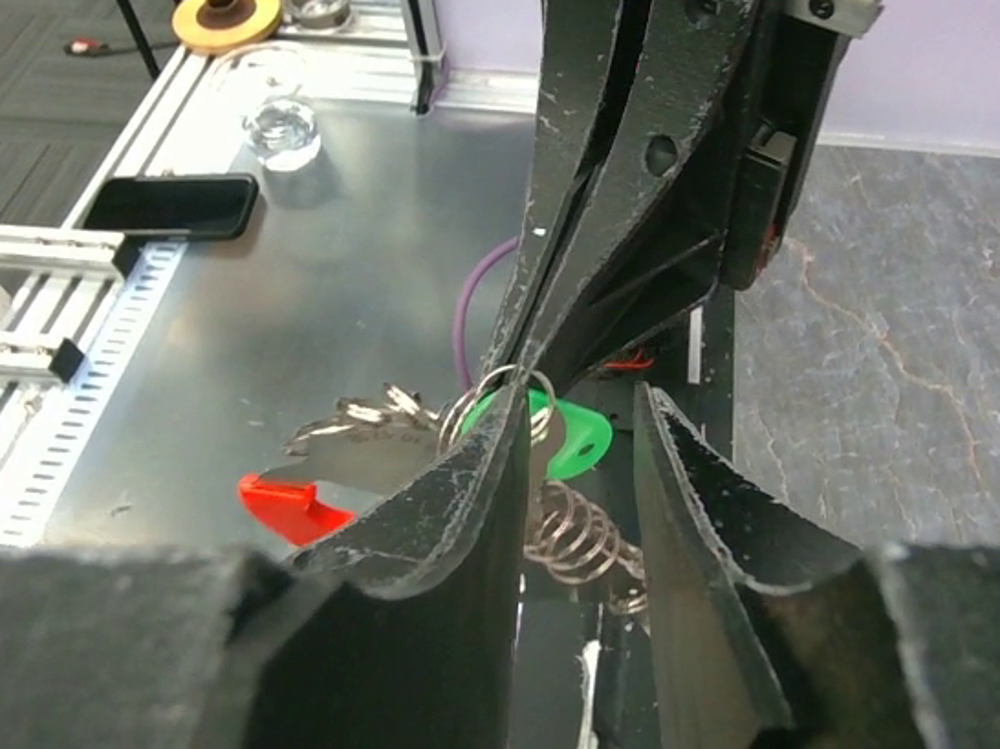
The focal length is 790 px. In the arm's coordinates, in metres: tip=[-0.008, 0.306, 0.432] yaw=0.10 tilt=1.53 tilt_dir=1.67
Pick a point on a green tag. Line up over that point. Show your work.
Green tag: at (586, 445)
Going straight down, the gripper lands at: (586, 746)
Error right in the picture ≈ 0.001 m
Error up in the picture ≈ 0.022 m
Picture right, in the arm's axes = (cos(yaw), sin(yaw)) = (cos(0.10), sin(0.10)) = (0.995, 0.100)
Picture up, in the arm's axes = (-sin(yaw), cos(yaw)) = (-0.100, 0.995)
Move = error right * picture right + error up * picture up = 0.001 * (0.995, 0.100) + 0.022 * (-0.100, 0.995) = (-0.001, 0.022) m
Goal = tip + move = (-0.008, 0.306) + (-0.001, 0.022) = (-0.009, 0.328) m
Length of the move = sqrt((-0.001)^2 + 0.022^2) = 0.022 m
Lined up before the move (within 0.02 m)? 0.022 >= 0.02, so no
